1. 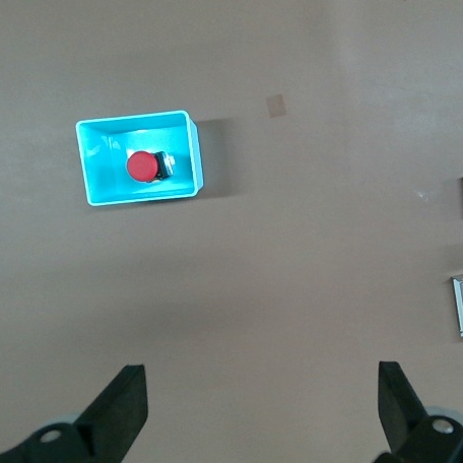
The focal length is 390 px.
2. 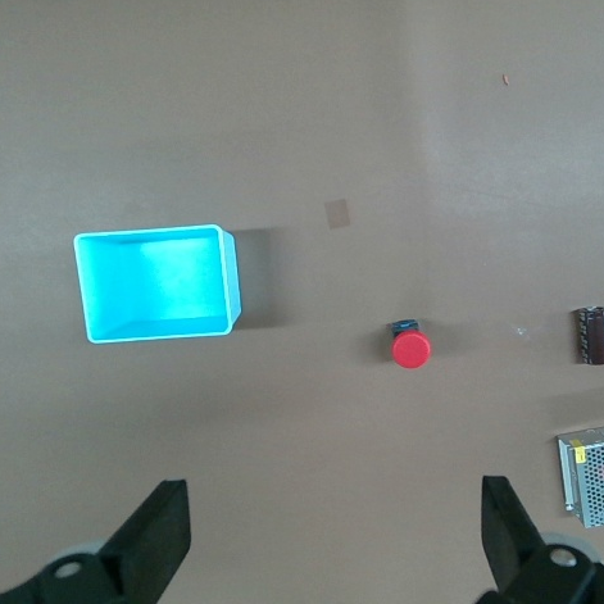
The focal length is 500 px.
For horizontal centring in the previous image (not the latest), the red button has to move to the right.
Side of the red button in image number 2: right.
